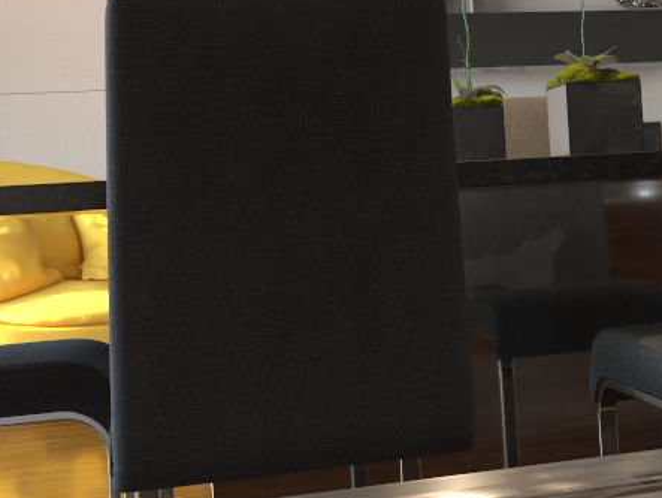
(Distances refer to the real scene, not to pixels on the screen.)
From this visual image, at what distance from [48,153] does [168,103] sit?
6.00 metres

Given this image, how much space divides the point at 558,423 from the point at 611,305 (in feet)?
0.80

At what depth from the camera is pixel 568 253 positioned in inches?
97.0

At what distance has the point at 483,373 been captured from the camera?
2454mm

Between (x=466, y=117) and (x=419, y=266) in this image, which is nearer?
(x=419, y=266)

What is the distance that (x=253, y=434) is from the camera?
1.56 metres

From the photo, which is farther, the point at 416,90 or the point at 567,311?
the point at 567,311

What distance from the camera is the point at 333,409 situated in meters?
1.57

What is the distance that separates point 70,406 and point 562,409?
86 centimetres

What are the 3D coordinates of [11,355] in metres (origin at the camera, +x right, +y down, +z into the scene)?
(-0.52, 0.17, 2.39)

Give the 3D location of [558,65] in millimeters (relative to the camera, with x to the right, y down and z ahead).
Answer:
(1308, -1072, 7611)

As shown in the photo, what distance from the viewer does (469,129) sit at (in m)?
2.43

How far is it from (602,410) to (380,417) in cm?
65

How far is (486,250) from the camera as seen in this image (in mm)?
2449

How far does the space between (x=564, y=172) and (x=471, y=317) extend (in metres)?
0.53

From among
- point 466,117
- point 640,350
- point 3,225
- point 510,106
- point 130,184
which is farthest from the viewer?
point 3,225

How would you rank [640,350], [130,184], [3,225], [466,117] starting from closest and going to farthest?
1. [130,184]
2. [640,350]
3. [466,117]
4. [3,225]

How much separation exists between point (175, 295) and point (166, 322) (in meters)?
0.03

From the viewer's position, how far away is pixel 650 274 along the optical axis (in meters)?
2.48

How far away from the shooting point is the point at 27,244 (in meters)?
5.51

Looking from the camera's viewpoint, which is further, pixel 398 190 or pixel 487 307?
pixel 487 307

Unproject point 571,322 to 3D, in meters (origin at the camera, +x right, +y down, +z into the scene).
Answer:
(0.45, 0.14, 2.47)

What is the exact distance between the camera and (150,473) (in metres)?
1.57
